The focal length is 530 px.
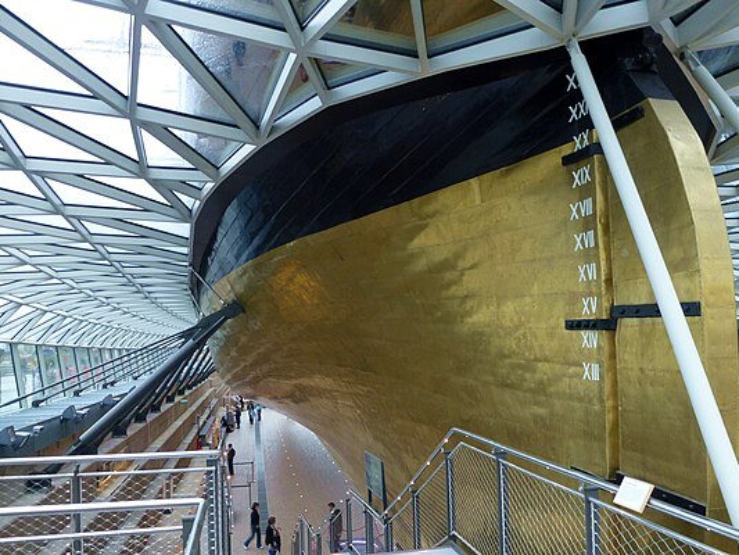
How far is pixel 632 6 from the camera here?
4.07m

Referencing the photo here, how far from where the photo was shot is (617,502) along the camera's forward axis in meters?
2.67

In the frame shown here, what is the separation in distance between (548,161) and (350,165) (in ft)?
9.67

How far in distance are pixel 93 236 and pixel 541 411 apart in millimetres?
15015

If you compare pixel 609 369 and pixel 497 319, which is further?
pixel 497 319

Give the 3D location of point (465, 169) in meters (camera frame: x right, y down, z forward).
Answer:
(0.99, -1.11, 5.50)

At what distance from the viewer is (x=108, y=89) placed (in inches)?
282

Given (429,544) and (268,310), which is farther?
(268,310)

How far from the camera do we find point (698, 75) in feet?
14.9

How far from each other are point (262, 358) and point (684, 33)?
1130 centimetres

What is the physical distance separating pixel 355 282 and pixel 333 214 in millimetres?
994

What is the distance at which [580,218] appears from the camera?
4408mm

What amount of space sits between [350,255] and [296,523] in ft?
50.7

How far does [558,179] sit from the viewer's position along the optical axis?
4615 mm

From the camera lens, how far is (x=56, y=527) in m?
10.1

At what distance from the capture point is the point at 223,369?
20.6m

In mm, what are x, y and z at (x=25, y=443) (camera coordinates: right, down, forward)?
(-7901, 3808, 12223)

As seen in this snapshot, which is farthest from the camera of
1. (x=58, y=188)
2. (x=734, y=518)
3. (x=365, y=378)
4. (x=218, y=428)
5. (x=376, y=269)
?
(x=218, y=428)

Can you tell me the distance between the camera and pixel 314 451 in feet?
108

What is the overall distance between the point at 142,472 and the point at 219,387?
66634 mm

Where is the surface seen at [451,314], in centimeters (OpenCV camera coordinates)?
(91, 41, 589)

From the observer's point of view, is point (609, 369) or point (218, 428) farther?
point (218, 428)

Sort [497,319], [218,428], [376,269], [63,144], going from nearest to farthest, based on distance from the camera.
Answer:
1. [497,319]
2. [376,269]
3. [63,144]
4. [218,428]
